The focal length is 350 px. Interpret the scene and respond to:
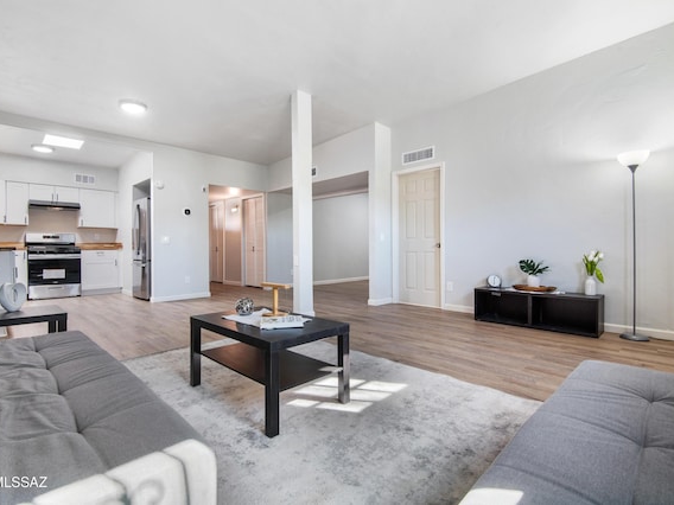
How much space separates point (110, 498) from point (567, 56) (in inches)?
190

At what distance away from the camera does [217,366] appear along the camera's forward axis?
2556 millimetres

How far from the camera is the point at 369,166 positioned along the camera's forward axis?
17.7 ft

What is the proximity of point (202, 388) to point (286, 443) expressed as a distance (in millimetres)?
888

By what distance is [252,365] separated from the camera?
76.3 inches

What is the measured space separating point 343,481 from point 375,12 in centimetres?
323

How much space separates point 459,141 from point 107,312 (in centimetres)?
545

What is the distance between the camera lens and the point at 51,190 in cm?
648

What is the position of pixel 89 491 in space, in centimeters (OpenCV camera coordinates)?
(-52, 50, 71)

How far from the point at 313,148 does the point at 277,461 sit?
18.6 ft

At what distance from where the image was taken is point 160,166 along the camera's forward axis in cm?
593

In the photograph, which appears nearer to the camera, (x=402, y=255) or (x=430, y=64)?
(x=430, y=64)

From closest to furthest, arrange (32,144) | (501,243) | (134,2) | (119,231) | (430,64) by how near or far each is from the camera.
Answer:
(134,2), (430,64), (501,243), (32,144), (119,231)

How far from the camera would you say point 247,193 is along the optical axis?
26.3 ft

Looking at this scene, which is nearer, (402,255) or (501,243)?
(501,243)

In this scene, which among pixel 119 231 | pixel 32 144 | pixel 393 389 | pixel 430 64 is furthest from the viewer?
pixel 119 231

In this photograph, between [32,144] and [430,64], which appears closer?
[430,64]

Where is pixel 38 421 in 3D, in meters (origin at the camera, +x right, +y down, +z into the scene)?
(-0.88, 0.50, 0.99)

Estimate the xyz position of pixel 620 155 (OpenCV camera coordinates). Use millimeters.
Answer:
(2655, -909, 3360)

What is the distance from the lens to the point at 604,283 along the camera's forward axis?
11.9ft

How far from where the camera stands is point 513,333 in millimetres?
3611

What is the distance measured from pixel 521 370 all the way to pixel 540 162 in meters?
2.60

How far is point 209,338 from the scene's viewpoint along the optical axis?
3327 mm
